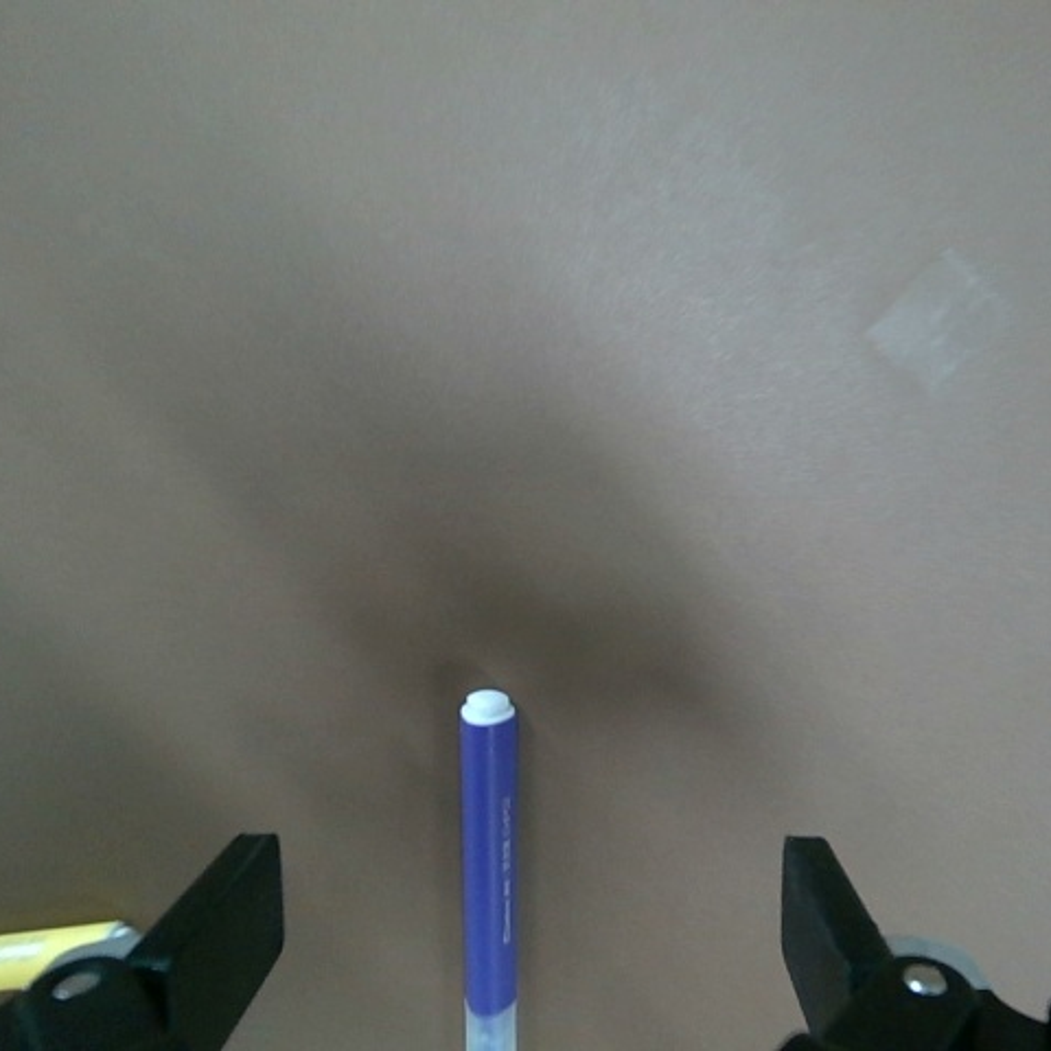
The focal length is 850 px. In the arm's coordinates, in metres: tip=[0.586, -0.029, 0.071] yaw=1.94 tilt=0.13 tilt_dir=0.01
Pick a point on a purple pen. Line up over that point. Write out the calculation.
Purple pen: pixel (484, 717)
Where the gripper would land: (562, 696)
Gap right in the image ≈ -0.021 m
Gap up in the image ≈ -0.002 m
Image right, in the arm's axes = (cos(yaw), sin(yaw)) = (cos(1.94), sin(1.94)) = (-0.361, 0.933)
Image up, in the arm's axes = (-sin(yaw), cos(yaw)) = (-0.933, -0.361)
Move = gap right · image right + gap up · image up = -0.021 · (-0.361, 0.933) + (-0.002) · (-0.933, -0.361) = (0.009, -0.019) m
Target = tip + move = (0.586, -0.029) + (0.009, -0.019) = (0.595, -0.048) m
Distance to move = √(0.009² + (-0.019)²) = 0.021 m
Already lined up (within 0.02 m)? 0.021 ≥ 0.02, so no
